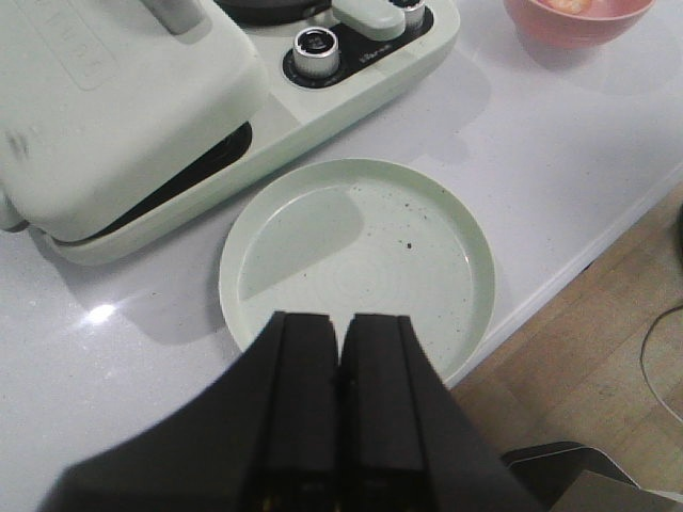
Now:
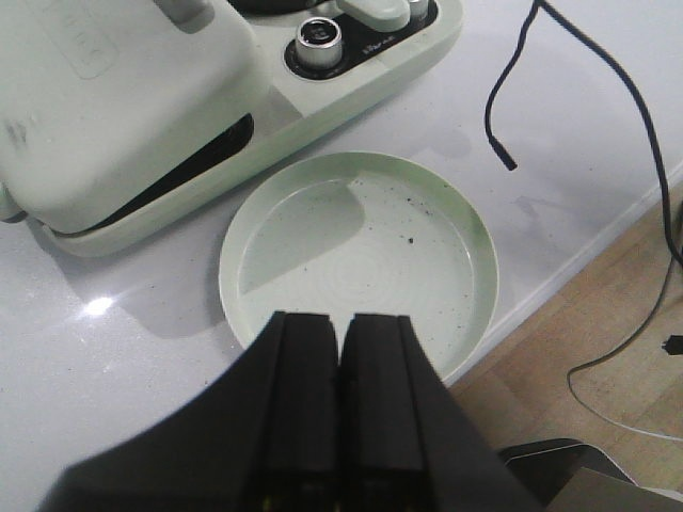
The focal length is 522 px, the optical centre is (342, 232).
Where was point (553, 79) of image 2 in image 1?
[549, 84]
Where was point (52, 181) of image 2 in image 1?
[54, 191]
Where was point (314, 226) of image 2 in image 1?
[313, 232]
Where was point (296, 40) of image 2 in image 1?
[293, 49]
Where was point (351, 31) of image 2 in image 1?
[348, 40]
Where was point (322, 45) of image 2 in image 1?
[320, 54]
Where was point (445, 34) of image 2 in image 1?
[441, 42]
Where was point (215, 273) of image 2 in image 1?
[215, 280]
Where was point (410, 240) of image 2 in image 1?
[408, 245]
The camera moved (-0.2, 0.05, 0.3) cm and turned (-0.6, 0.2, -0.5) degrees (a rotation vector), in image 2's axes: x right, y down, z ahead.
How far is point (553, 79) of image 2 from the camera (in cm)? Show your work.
Match in image 1: (549, 84)
Lens distortion: small
With the camera's turn undone = (549, 84) rotated by (0.6, -0.2, 0.5) degrees = (549, 80)
Disparity in x = 549 - 553 = -4 px, too small to triangulate
Depth by eye ~ 46.3 cm
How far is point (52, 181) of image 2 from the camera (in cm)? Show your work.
Match in image 1: (54, 191)
Lens distortion: small
With the camera's turn undone = (54, 191) rotated by (0.6, -0.2, 0.5) degrees = (52, 183)
Disparity in y = 183 - 181 = 2 px, too small to triangulate
Depth by eye ~ 28.2 cm
